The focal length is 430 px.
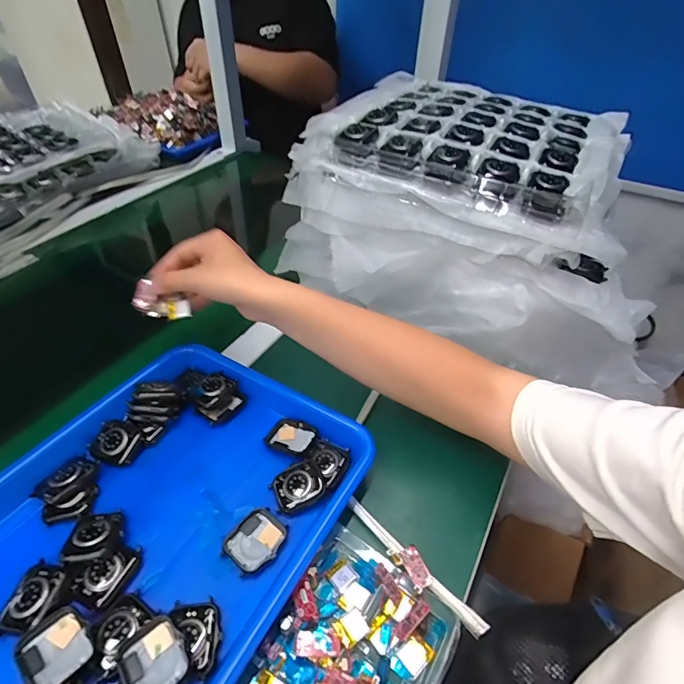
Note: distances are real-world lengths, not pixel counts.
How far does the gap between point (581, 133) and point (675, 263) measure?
2.403 feet

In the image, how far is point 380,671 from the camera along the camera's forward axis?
28.7 cm

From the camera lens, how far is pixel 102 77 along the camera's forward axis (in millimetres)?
1377

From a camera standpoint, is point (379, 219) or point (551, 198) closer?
point (551, 198)

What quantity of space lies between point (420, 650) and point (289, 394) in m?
0.225

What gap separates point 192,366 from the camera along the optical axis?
1.474 ft

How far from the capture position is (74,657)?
265 millimetres

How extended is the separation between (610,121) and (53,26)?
1.674 metres

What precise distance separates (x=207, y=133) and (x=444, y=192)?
68.1 centimetres

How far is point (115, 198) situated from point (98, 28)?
91.5 centimetres

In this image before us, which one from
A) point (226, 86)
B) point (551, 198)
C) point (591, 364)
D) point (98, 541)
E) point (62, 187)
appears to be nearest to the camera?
point (98, 541)

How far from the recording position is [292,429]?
401 millimetres

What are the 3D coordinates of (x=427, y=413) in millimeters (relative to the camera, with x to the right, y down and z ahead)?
(79, 66, 392)

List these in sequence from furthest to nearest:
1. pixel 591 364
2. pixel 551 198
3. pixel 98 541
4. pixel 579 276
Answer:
1. pixel 591 364
2. pixel 579 276
3. pixel 551 198
4. pixel 98 541

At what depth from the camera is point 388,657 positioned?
29.4 centimetres

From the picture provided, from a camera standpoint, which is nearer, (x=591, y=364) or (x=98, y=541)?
(x=98, y=541)

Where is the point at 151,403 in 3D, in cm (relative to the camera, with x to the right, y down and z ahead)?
(-17.5, 5.6, 39.1)

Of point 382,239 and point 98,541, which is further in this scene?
point 382,239

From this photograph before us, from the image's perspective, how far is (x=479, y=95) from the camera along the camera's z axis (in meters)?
0.528

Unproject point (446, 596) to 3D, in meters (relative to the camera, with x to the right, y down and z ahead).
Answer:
(0.078, 0.189, 0.315)

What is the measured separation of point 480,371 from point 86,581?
0.334m

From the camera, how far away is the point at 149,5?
1.377 metres

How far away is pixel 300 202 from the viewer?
17.64 inches
